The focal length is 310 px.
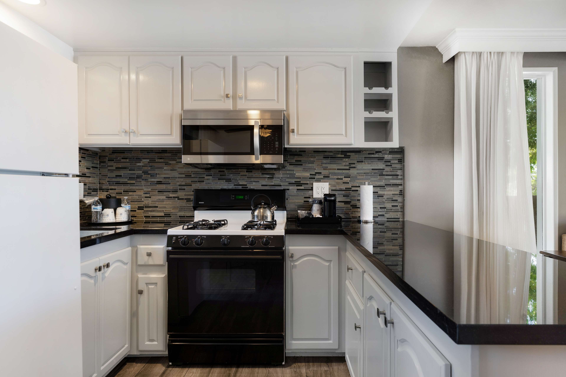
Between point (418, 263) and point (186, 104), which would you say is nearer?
point (418, 263)

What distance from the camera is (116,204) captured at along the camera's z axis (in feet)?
7.70

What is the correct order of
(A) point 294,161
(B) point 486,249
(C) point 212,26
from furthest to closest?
(A) point 294,161 > (C) point 212,26 > (B) point 486,249

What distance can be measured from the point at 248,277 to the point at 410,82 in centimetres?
190

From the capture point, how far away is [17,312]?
2.78 feet

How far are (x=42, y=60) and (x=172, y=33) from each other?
130cm

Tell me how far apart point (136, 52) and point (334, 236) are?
194cm

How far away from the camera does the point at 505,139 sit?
7.12 feet

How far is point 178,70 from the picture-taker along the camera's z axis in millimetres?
2234

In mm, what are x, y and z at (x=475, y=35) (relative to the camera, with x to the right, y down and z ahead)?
(1356, -1074, 2154)

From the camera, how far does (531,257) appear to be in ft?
3.69

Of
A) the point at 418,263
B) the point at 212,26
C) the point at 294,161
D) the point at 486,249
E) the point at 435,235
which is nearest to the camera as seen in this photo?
the point at 418,263

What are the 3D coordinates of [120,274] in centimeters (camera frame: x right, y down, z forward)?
(-99, 53, 188)

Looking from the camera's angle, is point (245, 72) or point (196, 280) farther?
point (245, 72)

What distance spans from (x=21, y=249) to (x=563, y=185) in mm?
3157

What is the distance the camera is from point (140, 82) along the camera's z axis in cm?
223

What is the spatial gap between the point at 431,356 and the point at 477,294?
7.1 inches

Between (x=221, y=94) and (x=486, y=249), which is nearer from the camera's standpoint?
(x=486, y=249)

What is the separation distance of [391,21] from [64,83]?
182cm

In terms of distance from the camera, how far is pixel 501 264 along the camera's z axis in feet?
3.30

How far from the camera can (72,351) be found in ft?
3.51

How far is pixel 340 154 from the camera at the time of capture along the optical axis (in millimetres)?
2482

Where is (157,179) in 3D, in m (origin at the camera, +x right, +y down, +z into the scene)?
(-1.02, -0.08, 2.50)
